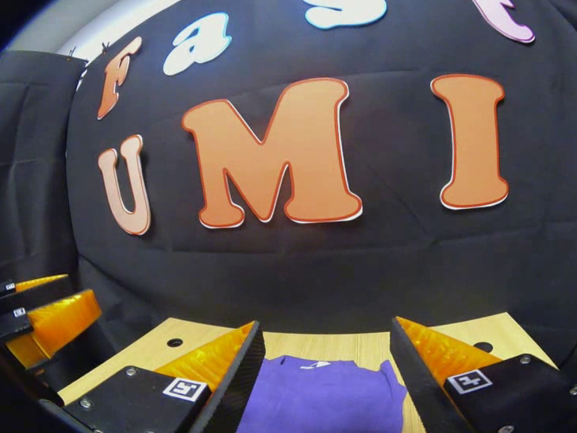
1. Figure out whether the table near column 363, row 348 or point column 464, row 58 is nearer the camera.
Point column 464, row 58
2. Point column 344, row 365 or point column 144, row 269: which one is nearer the camera?
Point column 344, row 365
3. What is the depth value of point column 338, row 96, in cm?
40.7 cm
4. Report the depth value at point column 218, row 162. In cm, please.
50.8 cm
5. Point column 439, row 56 vs point column 452, row 361: is the first one farther from the camera? (Y/N)
Y
6. distance from point column 464, row 58 to the table near column 363, row 348, in cm?
78.4 cm
7. If you stretched a string from point column 452, row 361 straight to point column 344, row 365, how long would it be, in cm?
50.8 cm
